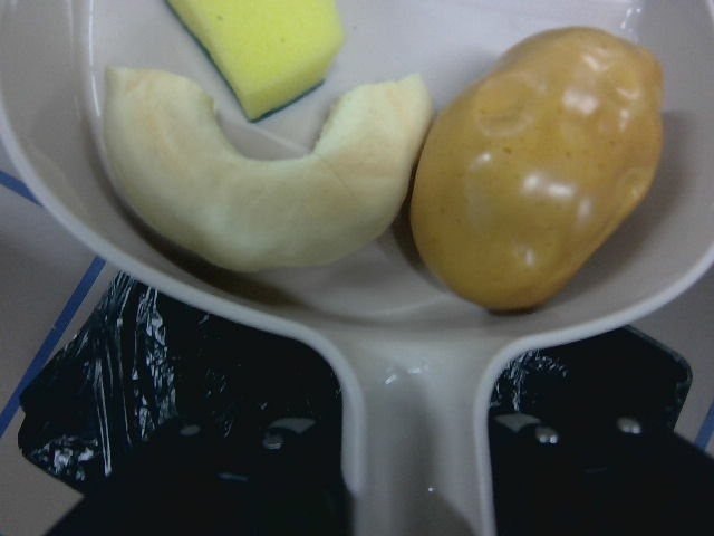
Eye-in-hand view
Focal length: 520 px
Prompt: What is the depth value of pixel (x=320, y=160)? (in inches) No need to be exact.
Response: It's roughly 6 inches from the lens.

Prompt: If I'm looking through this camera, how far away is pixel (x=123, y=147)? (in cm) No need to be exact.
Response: Roughly 14 centimeters.

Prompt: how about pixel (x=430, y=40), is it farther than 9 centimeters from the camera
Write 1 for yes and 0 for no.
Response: 1

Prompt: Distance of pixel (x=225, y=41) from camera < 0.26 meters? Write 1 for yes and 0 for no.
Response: 1

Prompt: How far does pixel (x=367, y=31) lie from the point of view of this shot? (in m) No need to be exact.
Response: It's roughly 0.19 meters from the lens.

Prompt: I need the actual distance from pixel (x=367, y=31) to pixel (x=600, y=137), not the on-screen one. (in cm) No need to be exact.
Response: Estimated: 10 centimeters.

